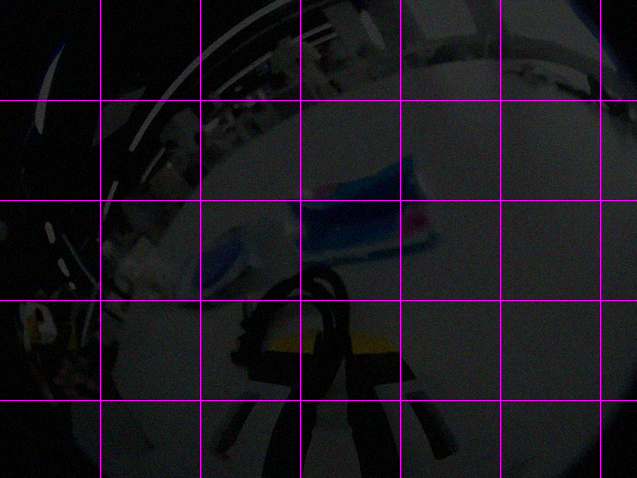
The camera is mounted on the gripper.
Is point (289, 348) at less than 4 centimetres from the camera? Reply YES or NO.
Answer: NO
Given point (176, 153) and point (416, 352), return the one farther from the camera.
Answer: Point (176, 153)
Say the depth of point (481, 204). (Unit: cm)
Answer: About 14.7 centimetres
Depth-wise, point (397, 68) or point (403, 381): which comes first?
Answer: Point (403, 381)
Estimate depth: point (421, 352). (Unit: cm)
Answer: About 10.5 centimetres
